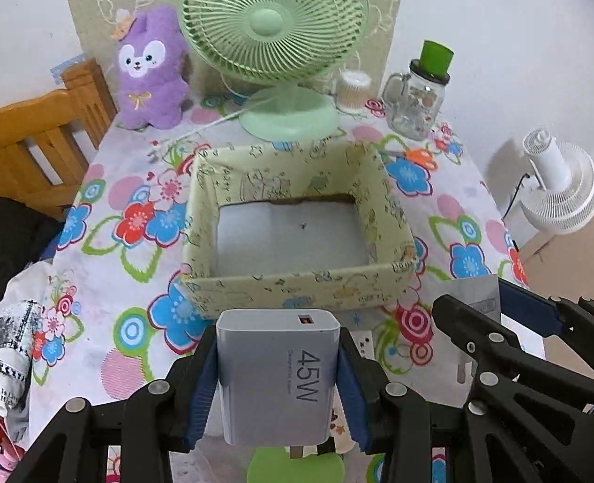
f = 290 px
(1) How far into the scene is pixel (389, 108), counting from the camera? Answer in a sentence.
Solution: Pixel (389, 108) sits about 47.8 centimetres away.
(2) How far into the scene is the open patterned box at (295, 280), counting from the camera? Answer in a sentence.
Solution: The open patterned box at (295, 280) sits about 21.3 centimetres away.
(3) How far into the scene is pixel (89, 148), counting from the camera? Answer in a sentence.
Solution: Pixel (89, 148) sits about 54.2 centimetres away.
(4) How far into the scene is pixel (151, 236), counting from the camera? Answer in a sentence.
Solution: Pixel (151, 236) sits about 33.4 centimetres away.
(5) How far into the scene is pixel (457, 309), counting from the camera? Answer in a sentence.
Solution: Pixel (457, 309) sits about 12.0 centimetres away.
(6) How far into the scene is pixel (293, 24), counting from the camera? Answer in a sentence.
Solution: Pixel (293, 24) sits about 24.0 centimetres away.
